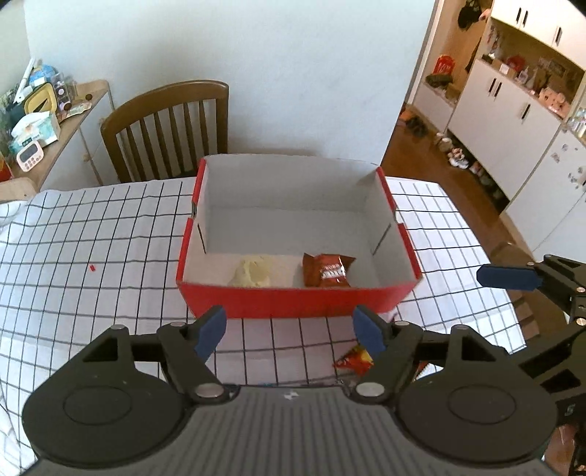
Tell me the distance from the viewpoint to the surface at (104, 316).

32.5 cm

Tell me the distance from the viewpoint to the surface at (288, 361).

32.9 cm

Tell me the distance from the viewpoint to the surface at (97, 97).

70.0 cm

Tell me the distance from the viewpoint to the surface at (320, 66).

92.5 cm

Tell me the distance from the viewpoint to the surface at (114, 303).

34.0 cm

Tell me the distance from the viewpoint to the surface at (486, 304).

40.6 cm

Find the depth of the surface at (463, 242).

49.0 cm

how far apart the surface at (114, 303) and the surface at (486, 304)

63.1 cm

